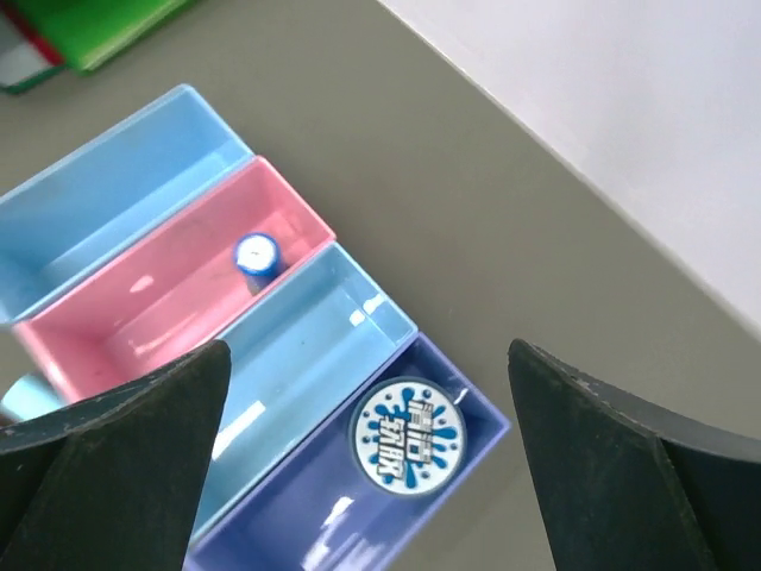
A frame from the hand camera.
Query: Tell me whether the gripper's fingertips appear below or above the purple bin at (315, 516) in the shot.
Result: Above
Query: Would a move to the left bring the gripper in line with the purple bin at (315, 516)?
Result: Yes
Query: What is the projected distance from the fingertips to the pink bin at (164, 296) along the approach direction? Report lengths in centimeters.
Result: About 13.0 centimeters
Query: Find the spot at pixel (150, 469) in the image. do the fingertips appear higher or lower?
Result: Higher
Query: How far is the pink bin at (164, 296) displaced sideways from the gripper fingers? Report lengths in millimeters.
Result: Left: 151 millimeters
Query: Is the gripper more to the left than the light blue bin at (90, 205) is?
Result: No
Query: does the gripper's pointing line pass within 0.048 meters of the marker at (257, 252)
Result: No
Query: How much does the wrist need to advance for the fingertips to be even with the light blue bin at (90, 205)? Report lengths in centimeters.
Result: About 17.4 centimeters
